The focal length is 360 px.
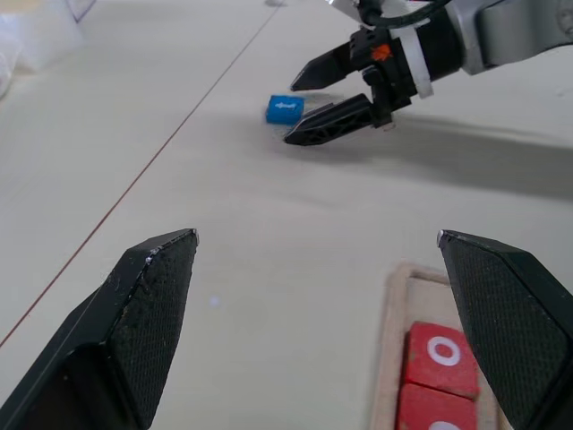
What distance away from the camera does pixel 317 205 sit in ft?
0.771

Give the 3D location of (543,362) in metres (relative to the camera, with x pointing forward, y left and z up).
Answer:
(0.062, -0.046, -0.026)

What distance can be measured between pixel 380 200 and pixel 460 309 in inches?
5.92

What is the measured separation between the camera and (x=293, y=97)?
29.8 cm

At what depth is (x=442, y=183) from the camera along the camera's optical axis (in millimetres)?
247

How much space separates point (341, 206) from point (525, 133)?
0.578 ft

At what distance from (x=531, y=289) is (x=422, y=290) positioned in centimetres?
13.2

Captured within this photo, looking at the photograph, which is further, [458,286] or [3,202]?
[3,202]

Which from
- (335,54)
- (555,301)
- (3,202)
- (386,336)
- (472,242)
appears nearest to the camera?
(555,301)

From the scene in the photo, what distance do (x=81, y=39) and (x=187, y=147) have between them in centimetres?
25.9

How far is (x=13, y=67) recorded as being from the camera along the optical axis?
0.343 meters

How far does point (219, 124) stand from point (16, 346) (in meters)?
0.206

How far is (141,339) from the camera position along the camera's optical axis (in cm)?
6.6

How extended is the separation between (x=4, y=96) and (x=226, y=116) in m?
0.226

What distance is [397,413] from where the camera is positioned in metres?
0.150

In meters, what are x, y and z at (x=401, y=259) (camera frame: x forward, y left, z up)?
(0.205, -0.067, -0.025)

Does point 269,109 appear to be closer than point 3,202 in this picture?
No

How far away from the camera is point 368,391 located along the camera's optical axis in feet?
0.522

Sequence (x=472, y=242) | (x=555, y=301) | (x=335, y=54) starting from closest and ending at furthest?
(x=555, y=301) < (x=472, y=242) < (x=335, y=54)

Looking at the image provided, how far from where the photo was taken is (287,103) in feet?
0.963

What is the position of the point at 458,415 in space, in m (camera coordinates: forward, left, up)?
(0.144, -0.071, -0.083)

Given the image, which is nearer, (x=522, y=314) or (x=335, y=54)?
(x=522, y=314)

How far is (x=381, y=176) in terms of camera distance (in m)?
0.252
